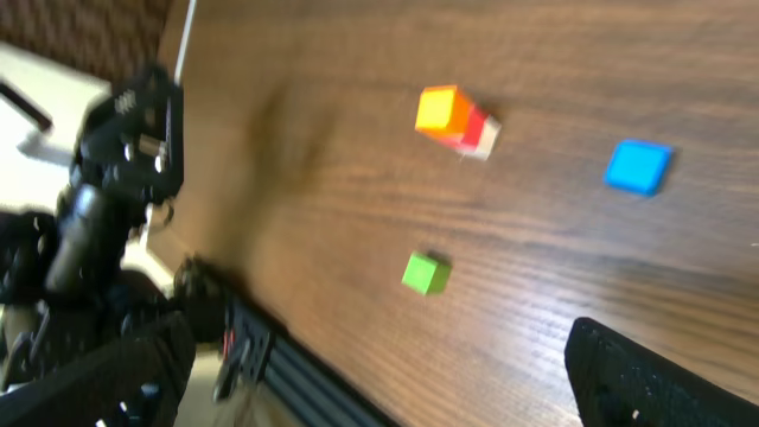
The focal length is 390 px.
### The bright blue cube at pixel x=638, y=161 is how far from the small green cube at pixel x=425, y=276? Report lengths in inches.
6.5 in

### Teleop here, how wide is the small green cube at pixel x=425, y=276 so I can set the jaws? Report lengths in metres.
0.034 m

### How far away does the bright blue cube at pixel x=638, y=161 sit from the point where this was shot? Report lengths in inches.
9.1 in

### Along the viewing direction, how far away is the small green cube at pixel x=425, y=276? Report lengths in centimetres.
31.4 cm

